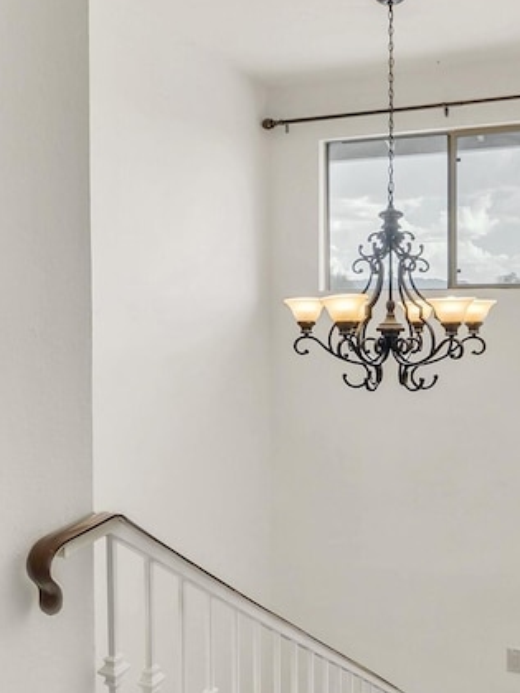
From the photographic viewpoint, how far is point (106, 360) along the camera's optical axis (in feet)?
9.98

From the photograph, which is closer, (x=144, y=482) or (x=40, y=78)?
(x=40, y=78)

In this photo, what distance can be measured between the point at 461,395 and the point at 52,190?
9.87 ft

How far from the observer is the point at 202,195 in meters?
3.74

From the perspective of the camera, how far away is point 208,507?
12.4 ft

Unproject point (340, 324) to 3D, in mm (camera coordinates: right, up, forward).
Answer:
(295, 79, 2716)

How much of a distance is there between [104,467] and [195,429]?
0.73 meters

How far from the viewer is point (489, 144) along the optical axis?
393 centimetres

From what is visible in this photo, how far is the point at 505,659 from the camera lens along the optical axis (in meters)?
3.86

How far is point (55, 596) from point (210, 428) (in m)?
2.53

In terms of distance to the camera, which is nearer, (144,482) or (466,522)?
(144,482)

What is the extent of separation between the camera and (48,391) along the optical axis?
52.7 inches

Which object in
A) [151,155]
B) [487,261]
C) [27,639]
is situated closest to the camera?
[27,639]

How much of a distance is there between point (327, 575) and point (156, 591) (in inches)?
55.4

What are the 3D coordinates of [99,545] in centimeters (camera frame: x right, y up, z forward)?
(-49, -62, 242)

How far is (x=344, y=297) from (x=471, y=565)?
2.03m

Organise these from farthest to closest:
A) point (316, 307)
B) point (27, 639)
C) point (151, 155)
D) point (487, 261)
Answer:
point (487, 261), point (151, 155), point (316, 307), point (27, 639)

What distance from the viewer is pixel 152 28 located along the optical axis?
3.34 metres

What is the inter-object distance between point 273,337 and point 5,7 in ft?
10.6

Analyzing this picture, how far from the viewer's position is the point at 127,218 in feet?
10.5

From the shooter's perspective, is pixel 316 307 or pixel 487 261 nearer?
pixel 316 307

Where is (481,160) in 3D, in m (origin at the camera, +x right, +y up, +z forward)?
(1.18, 0.99, 3.95)

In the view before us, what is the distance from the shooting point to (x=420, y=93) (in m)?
3.97
